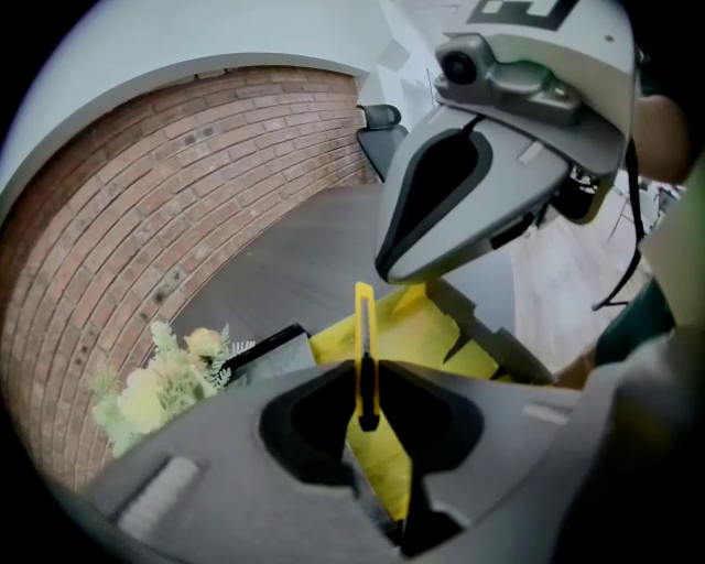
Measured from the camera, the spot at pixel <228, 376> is 5.5 inches away.
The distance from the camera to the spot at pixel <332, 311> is 10.8 inches.
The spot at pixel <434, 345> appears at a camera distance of 7.5 inches.
